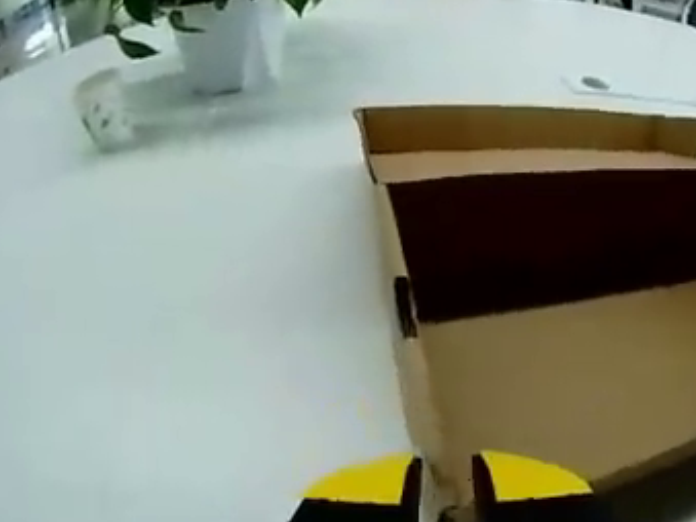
[request] How far back is pixel <263, 91> relative to pixel <639, 206>, as seen by the camera? In cm, please.
[reply] I'd say 28.5 centimeters.
[request] Based on this photo, what's the distance between pixel <315, 379> and pixel <676, 181>? In cm, please.
[reply] Around 25.5 centimeters.
[request] At what distance from the camera does pixel <676, 181> appear? In cm, please.
[reply] 21.3 centimeters from the camera.
